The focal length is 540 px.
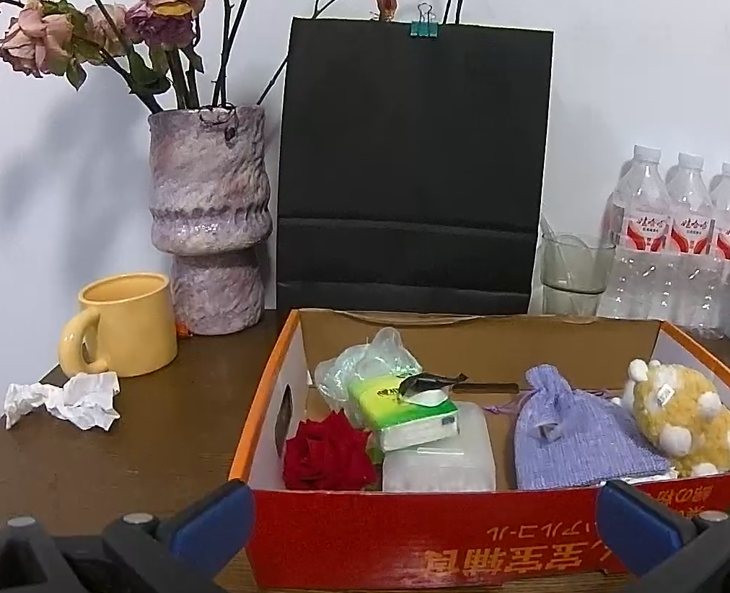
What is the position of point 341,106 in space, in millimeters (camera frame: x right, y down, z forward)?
(-25, -183, 497)

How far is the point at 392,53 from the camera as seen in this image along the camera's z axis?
48.4cm

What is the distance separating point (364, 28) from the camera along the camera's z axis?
1.574 feet

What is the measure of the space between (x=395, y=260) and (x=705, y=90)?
0.454 m

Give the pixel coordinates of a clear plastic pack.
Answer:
(441, 472)

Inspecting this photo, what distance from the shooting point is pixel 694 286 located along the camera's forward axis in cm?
58.1

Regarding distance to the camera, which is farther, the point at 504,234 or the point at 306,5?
the point at 306,5

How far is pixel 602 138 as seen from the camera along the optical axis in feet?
1.919

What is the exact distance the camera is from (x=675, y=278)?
22.79 inches

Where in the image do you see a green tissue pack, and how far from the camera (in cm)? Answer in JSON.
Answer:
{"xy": [405, 415], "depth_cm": 30.3}

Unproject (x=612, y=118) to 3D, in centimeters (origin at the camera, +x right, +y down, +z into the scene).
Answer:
(28.8, -22.1, 57.5)

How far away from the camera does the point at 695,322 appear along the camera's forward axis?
23.55 inches

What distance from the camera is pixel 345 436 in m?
0.310

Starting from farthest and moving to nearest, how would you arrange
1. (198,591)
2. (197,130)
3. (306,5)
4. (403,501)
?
(306,5), (197,130), (403,501), (198,591)

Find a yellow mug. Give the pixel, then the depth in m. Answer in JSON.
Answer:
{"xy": [123, 324], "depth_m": 0.465}

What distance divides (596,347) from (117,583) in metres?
0.445

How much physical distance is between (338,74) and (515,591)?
0.454 m

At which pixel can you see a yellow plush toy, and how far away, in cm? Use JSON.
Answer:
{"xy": [689, 418], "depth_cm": 27.6}

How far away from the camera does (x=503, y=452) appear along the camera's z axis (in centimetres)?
37.1

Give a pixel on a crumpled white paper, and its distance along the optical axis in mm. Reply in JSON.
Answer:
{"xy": [66, 400], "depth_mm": 407}

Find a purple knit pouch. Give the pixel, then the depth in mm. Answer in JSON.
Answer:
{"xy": [567, 447], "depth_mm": 317}

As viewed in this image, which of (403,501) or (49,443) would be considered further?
(49,443)

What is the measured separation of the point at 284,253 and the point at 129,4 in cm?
40.3
